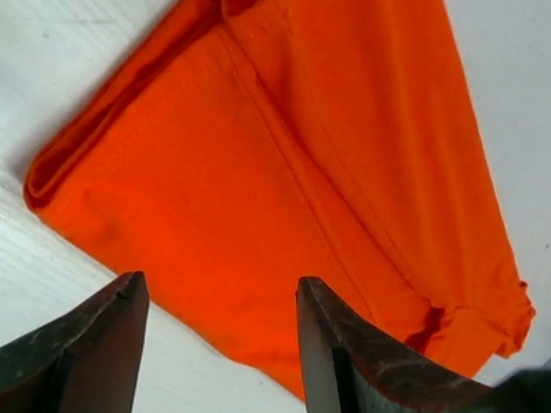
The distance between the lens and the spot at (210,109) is 236 millimetres.
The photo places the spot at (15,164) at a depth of 202 millimetres.
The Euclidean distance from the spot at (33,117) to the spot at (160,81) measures 50 millimetres.
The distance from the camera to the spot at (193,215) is 264 millimetres.
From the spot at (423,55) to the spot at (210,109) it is 137 millimetres.
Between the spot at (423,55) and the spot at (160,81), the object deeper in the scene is the spot at (423,55).
